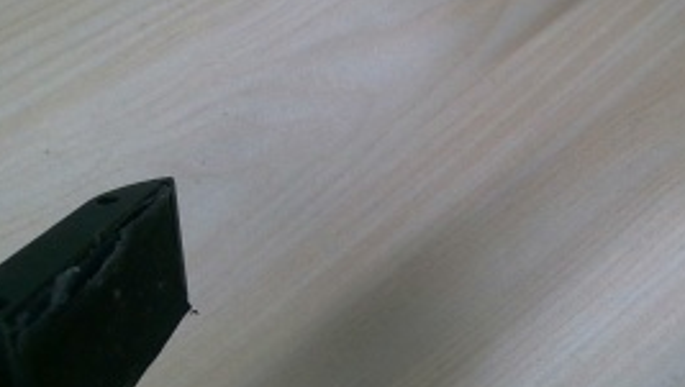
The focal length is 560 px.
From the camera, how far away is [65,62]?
0.585 feet

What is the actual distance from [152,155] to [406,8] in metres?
0.091

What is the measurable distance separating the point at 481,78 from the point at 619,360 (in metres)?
0.093

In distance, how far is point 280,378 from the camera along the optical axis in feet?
0.510

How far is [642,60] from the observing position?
171 mm

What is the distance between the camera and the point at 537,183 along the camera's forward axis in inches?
6.47

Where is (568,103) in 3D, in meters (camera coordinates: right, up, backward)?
(0.072, 0.028, -0.169)

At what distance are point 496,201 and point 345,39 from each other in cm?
7.0

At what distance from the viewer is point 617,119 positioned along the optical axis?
167mm

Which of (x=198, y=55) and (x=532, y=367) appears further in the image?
(x=198, y=55)

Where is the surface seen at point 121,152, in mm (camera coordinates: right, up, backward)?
(-64, 12, -171)

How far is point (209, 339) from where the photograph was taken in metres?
0.159

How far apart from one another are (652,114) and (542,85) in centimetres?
3.7

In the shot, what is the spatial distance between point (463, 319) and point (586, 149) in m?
0.065

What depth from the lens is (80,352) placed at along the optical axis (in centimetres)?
7.0

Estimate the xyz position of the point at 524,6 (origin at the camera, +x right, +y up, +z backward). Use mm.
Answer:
(60, 62, -177)

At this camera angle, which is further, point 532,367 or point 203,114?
point 203,114

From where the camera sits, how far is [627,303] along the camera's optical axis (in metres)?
0.155

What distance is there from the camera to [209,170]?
169 millimetres

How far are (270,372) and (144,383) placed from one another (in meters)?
0.033
